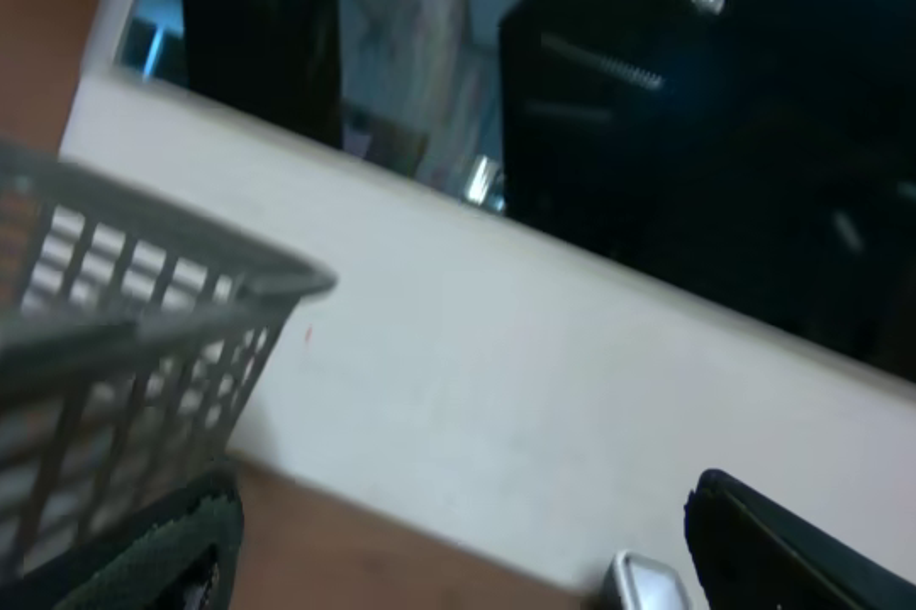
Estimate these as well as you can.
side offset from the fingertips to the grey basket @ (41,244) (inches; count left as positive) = 12
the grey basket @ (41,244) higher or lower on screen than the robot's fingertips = higher
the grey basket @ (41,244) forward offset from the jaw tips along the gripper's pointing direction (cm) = 31
